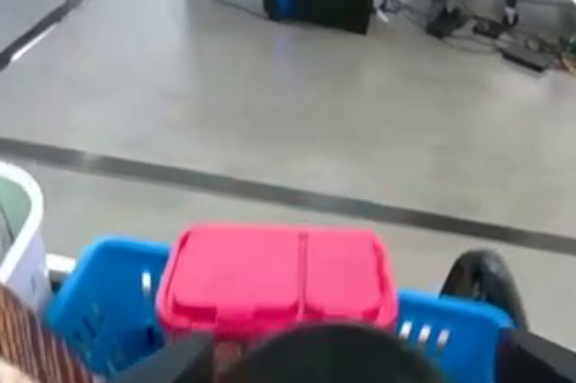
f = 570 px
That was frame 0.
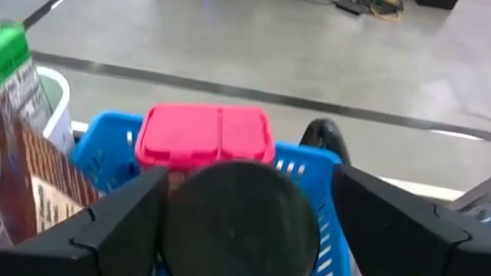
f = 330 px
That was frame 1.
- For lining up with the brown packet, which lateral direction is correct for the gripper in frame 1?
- Left
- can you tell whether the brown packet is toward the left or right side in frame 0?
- Left
